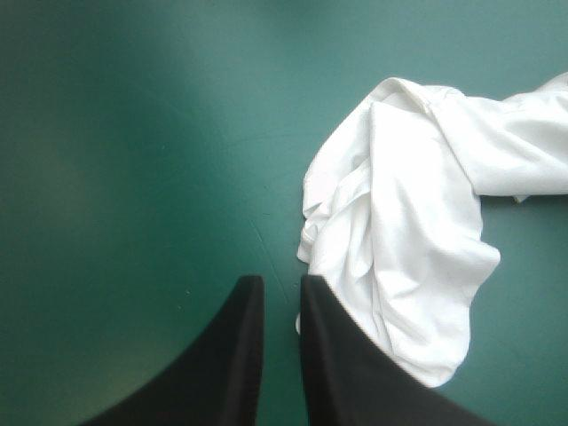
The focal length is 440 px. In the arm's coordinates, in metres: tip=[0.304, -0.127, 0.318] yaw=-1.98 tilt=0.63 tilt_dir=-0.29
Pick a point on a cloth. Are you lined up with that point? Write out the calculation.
Cloth: pixel (395, 182)
Going straight down, the gripper lands at: (309, 308)
Error right in the picture ≈ 0.070 m
Error up in the picture ≈ 0.092 m
Picture right, in the arm's axes = (cos(yaw), sin(yaw)) = (cos(-1.98), sin(-1.98)) = (-0.398, -0.917)
Picture up, in the arm's axes = (-sin(yaw), cos(yaw)) = (0.917, -0.398)
Move = error right × picture right + error up × picture up = 0.070 × (-0.398, -0.917) + 0.092 × (0.917, -0.398) = (0.057, -0.101) m
New position = tip + move = (0.304, -0.127) + (0.057, -0.101) = (0.361, -0.228) m
Length of the move = √(0.057² + (-0.101)²) = 0.116 m
Lined up (within 0.02 m)? 0.116 ≥ 0.02, so no
